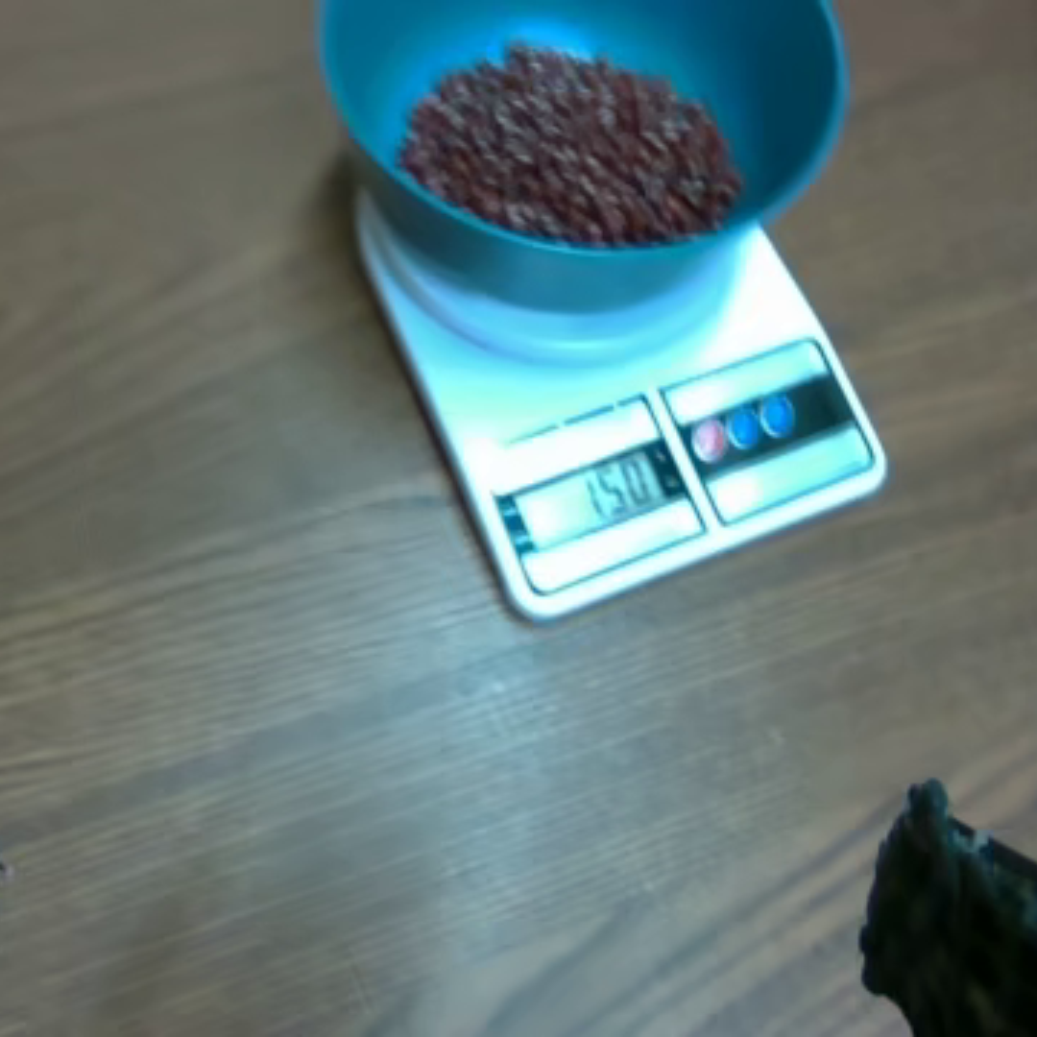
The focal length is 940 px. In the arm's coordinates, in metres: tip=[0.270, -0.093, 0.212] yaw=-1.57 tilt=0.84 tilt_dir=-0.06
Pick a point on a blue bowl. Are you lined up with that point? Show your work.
Blue bowl: at (744, 53)
Where the gripper would land, going straight down: (395, 879)
Offset right in the picture ≈ 0.119 m
Offset up in the picture ≈ 0.282 m
Picture right, in the arm's axes = (cos(yaw), sin(yaw)) = (cos(-1.57), sin(-1.57)) = (0.001, -1.000)
Picture up, in the arm's axes = (-sin(yaw), cos(yaw)) = (1.000, 0.001)
Move = offset right × picture right + offset up × picture up = 0.119 × (0.001, -1.000) + 0.282 × (1.000, 0.001) = (0.282, -0.119) m
Goal = tip + move = (0.270, -0.093) + (0.282, -0.119) = (0.552, -0.212) m
Length of the move = √(0.282² + (-0.119)²) = 0.306 m
Lined up (within 0.02 m)? 0.306 ≥ 0.02, so no
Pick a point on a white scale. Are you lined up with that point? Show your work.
White scale: at (655, 447)
Where the gripper would land, going straight down: (395, 879)
Offset right in the picture ≈ 0.090 m
Offset up in the picture ≈ 0.146 m
Picture right, in the arm's axes = (cos(yaw), sin(yaw)) = (cos(-1.57), sin(-1.57)) = (0.001, -1.000)
Picture up, in the arm's axes = (-sin(yaw), cos(yaw)) = (1.000, 0.001)
Move = offset right × picture right + offset up × picture up = 0.090 × (0.001, -1.000) + 0.146 × (1.000, 0.001) = (0.146, -0.090) m
Goal = tip + move = (0.270, -0.093) + (0.146, -0.090) = (0.416, -0.183) m
Length of the move = √(0.146² + (-0.090)²) = 0.172 m
Lined up (within 0.02 m)? 0.172 ≥ 0.02, so no
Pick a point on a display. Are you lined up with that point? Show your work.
Display: at (609, 491)
Where the gripper would land, going straight down: (395, 879)
Offset right in the picture ≈ 0.073 m
Offset up in the picture ≈ 0.130 m
Picture right, in the arm's axes = (cos(yaw), sin(yaw)) = (cos(-1.57), sin(-1.57)) = (0.001, -1.000)
Picture up, in the arm's axes = (-sin(yaw), cos(yaw)) = (1.000, 0.001)
Move = offset right × picture right + offset up × picture up = 0.073 × (0.001, -1.000) + 0.130 × (1.000, 0.001) = (0.130, -0.073) m
Goal = tip + move = (0.270, -0.093) + (0.130, -0.073) = (0.400, -0.166) m
Length of the move = √(0.130² + (-0.073)²) = 0.149 m
Lined up (within 0.02 m)? 0.149 ≥ 0.02, so no
